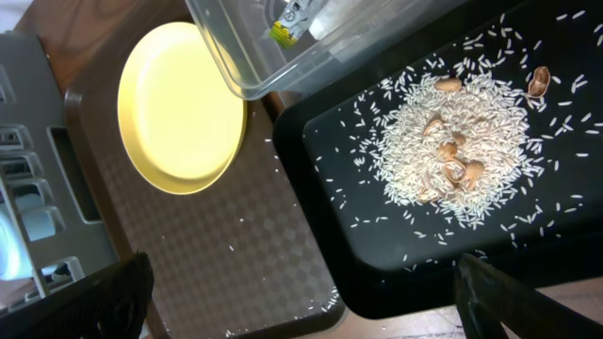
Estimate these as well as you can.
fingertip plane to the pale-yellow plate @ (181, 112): 273 mm
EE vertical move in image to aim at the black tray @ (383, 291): Down
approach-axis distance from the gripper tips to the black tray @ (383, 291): 129 mm
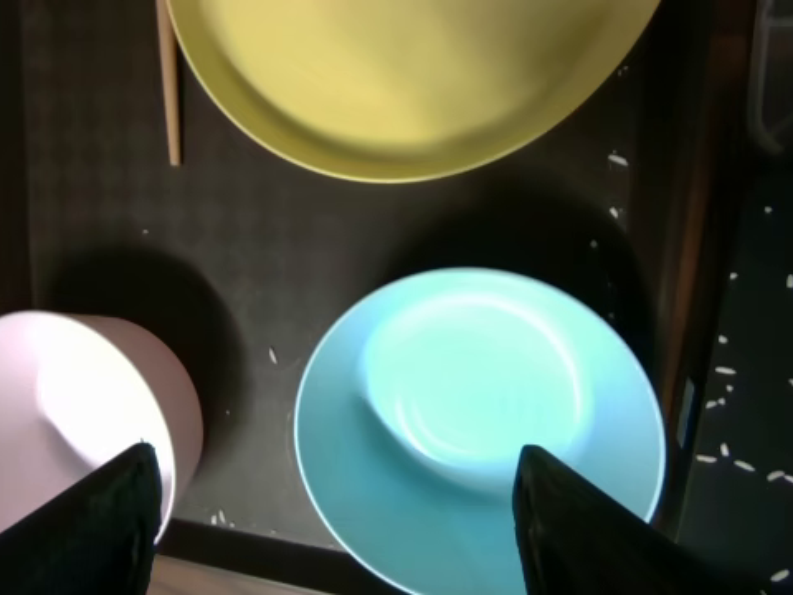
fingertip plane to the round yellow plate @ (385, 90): 154 mm
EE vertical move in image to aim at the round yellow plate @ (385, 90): Up
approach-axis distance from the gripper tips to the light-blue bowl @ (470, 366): 114 mm
